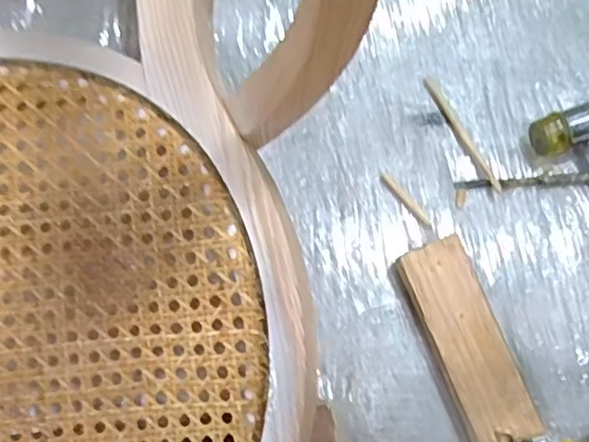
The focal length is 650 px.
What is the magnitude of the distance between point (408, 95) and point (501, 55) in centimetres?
9.3

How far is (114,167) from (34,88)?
0.081 meters

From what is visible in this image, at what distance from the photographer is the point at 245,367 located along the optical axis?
1.288 feet

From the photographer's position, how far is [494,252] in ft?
1.712

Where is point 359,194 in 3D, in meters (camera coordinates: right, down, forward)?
(0.055, -0.022, 0.541)

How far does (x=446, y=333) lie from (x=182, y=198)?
0.219m

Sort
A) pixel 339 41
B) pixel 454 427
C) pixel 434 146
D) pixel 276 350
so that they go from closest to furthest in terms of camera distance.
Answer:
pixel 339 41 → pixel 276 350 → pixel 454 427 → pixel 434 146

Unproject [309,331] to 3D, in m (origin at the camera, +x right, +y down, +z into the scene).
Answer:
(0.009, 0.067, 0.391)

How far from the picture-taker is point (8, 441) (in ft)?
1.330

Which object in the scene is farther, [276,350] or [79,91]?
[79,91]

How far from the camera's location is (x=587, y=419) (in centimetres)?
48.0

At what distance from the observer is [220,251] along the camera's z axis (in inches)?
15.87

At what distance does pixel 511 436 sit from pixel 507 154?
233mm

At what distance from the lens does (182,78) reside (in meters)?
0.428

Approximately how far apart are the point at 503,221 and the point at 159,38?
0.303 meters

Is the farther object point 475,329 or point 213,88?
point 475,329

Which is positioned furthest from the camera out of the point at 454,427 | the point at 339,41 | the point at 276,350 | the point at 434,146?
the point at 434,146

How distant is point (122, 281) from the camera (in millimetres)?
412

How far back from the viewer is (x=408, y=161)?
21.54 inches

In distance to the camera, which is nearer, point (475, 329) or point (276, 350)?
point (276, 350)

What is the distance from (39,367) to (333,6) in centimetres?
28.0

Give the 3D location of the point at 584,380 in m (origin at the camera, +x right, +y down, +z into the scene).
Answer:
(0.225, 0.124, 0.490)

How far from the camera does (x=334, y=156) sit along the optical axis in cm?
55.0
